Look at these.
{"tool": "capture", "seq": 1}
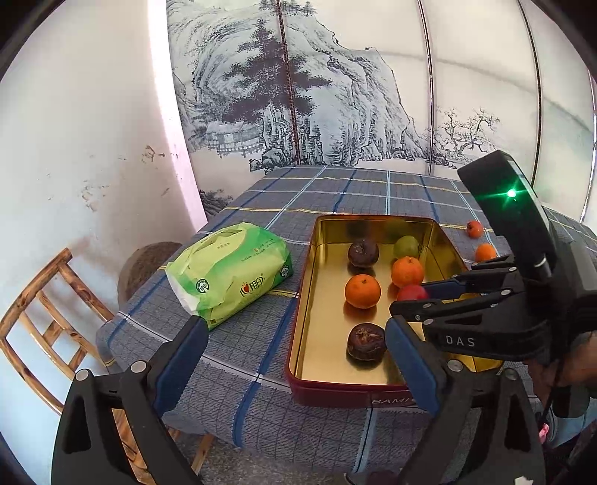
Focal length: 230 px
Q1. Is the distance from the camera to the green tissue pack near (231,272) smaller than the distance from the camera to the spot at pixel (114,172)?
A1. Yes

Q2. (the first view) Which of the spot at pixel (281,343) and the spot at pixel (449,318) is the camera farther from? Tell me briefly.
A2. The spot at pixel (281,343) is deeper.

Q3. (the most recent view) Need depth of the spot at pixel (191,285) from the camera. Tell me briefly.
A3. It's roughly 22.7 cm from the lens.

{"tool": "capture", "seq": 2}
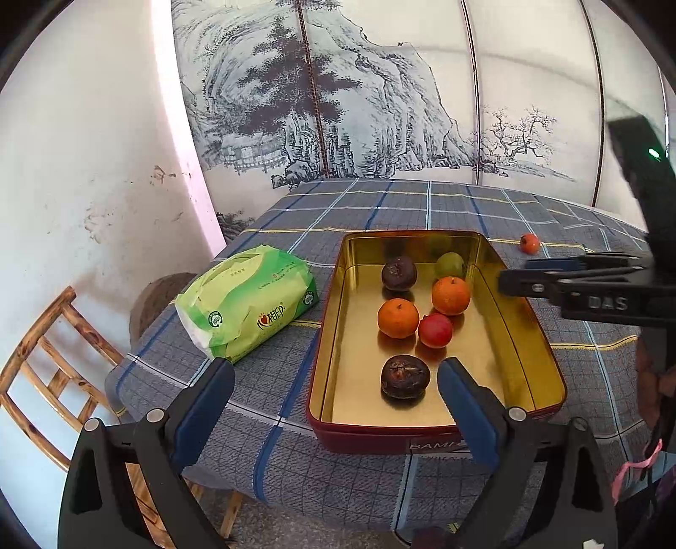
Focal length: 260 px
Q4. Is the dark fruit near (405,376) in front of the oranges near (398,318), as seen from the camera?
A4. Yes

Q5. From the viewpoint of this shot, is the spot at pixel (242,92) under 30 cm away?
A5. No

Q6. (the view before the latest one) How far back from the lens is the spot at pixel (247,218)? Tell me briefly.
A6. About 44.9 cm.

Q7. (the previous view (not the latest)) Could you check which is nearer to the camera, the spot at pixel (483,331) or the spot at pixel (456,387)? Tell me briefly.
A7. Should be the spot at pixel (456,387).

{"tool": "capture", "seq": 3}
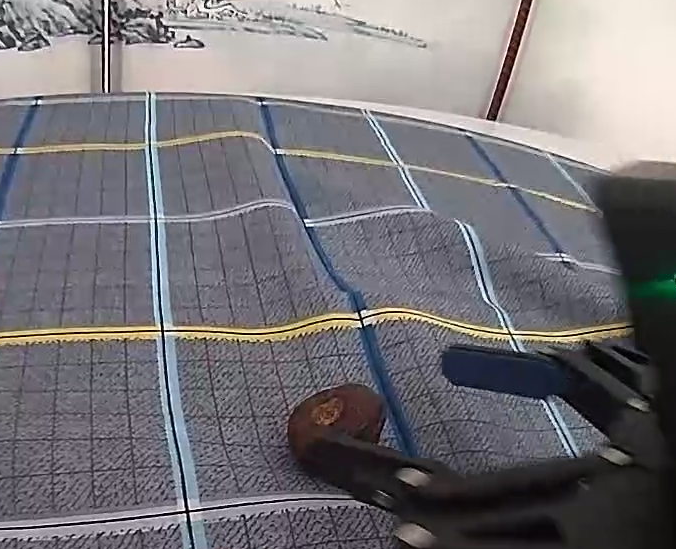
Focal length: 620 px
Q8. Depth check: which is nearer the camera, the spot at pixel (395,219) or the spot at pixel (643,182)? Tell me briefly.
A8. The spot at pixel (643,182), it seems.

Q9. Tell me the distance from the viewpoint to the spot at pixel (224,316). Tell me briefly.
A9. Looks like 31.4 cm.

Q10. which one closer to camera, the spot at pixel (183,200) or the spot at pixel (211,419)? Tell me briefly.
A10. The closer one is the spot at pixel (211,419).

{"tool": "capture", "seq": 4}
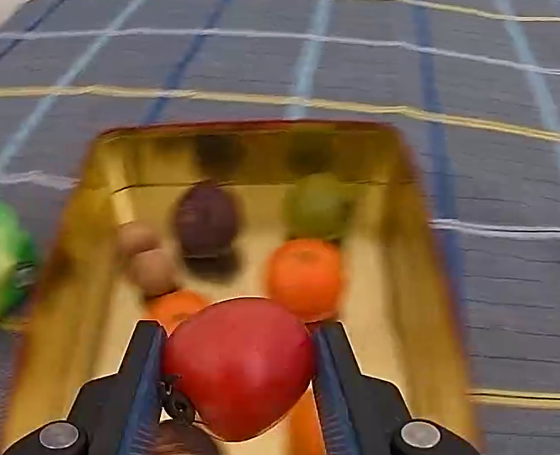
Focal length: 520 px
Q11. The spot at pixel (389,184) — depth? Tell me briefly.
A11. About 29.9 cm from the camera.

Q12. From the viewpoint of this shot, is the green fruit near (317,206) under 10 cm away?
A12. No

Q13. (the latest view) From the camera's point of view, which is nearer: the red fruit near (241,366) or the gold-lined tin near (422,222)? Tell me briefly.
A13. The red fruit.

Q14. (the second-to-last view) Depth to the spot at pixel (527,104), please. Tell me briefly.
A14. 82.3 cm or so.

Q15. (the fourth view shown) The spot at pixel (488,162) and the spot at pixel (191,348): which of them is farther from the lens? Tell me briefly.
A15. My answer is the spot at pixel (488,162).

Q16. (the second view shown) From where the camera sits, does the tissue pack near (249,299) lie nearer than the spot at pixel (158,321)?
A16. Yes

